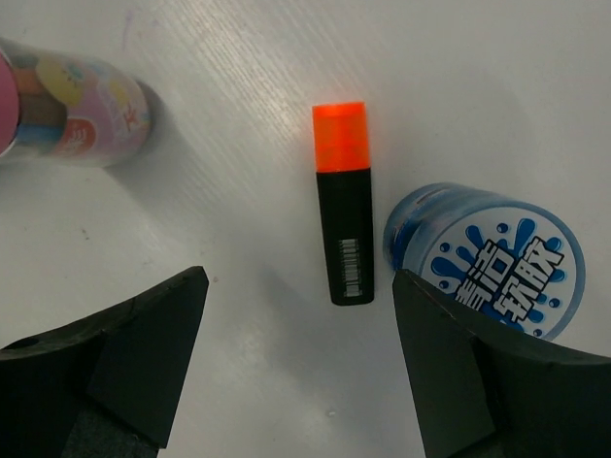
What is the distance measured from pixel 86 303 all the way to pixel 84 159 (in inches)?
4.05

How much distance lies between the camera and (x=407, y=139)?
0.643ft

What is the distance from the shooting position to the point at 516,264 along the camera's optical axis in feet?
0.455

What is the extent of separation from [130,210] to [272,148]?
0.280ft

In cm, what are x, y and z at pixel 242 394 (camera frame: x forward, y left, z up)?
(23.2, 3.8, -10.1)

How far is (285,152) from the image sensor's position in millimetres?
200

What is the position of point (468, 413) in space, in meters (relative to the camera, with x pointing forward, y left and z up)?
(0.077, -0.034, -0.038)

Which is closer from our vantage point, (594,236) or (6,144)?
(6,144)

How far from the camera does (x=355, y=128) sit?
0.598 ft

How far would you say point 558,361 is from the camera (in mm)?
60

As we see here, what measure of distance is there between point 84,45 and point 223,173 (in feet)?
0.308

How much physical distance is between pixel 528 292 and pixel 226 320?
156 mm

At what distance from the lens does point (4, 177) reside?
0.209 meters

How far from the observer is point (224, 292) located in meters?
0.218

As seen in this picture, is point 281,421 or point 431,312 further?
point 281,421

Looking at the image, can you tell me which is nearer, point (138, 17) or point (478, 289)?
point (478, 289)

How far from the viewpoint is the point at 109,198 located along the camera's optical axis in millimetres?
209

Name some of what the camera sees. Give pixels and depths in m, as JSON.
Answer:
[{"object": "blue-white tub", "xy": [489, 259], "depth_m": 0.139}, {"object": "pink bottle", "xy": [71, 109], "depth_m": 0.137}, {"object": "orange-capped black highlighter", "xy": [344, 215], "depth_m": 0.191}]
